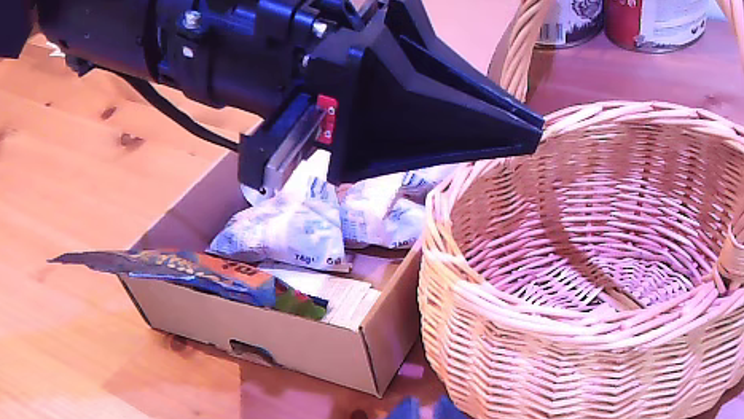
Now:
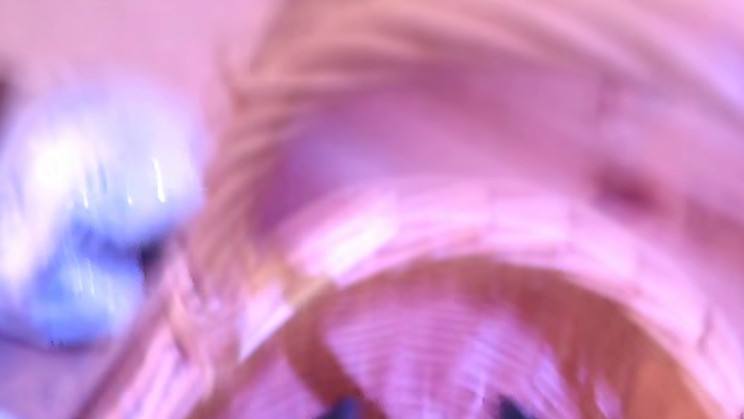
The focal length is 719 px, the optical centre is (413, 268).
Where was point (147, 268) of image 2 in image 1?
hidden
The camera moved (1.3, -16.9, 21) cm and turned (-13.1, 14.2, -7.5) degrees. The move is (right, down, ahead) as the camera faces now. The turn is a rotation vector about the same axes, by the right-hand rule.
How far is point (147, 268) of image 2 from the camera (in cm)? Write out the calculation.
Same point in image 1: hidden, so can't triangulate
Depth ≈ 29.5 cm
